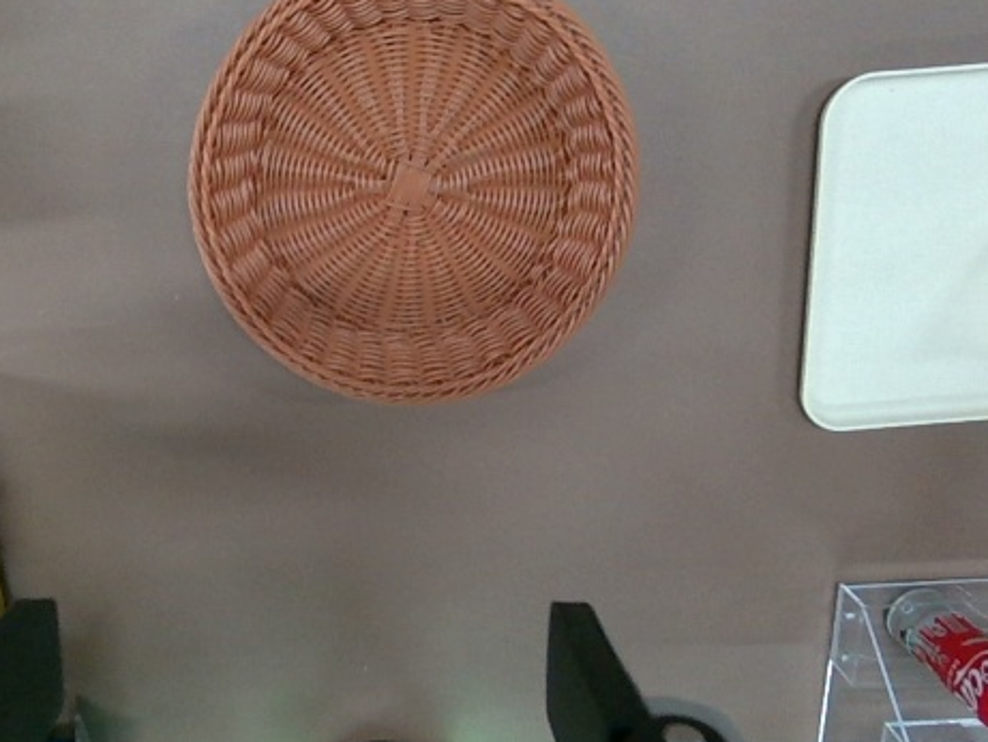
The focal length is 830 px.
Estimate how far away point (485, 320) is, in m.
0.60
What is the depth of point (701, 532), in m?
0.68
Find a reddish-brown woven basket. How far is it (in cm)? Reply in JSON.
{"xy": [416, 155], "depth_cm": 57.8}
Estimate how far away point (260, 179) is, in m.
0.58
